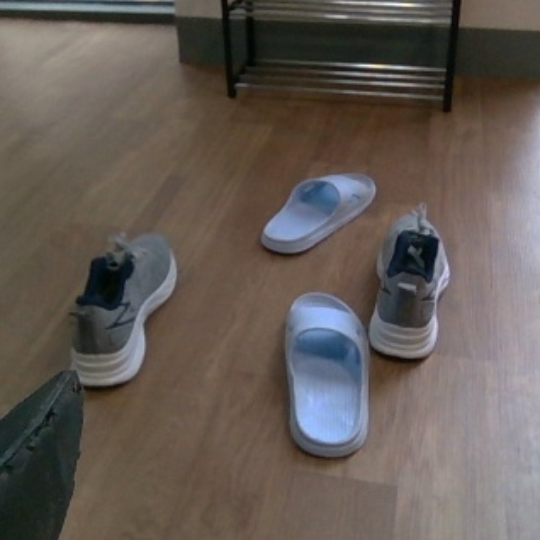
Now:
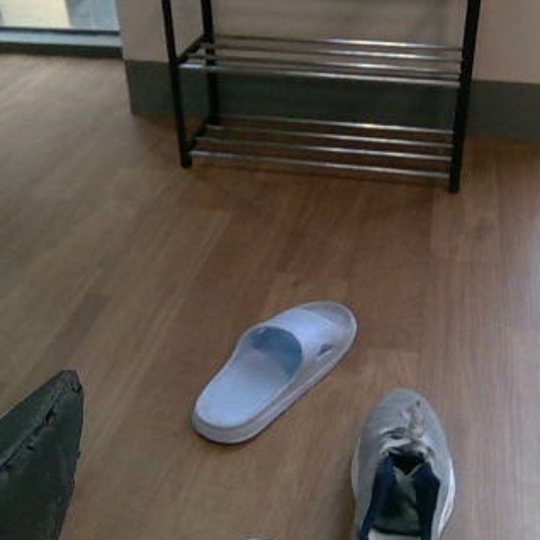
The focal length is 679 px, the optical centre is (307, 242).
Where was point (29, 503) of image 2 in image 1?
on the gripper
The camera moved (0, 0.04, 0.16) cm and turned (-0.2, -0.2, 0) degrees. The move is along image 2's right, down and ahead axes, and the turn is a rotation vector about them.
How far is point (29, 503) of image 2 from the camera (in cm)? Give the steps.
In image 1: it moves with the camera, so can't triangulate
Estimated depth ≈ 8.3 cm
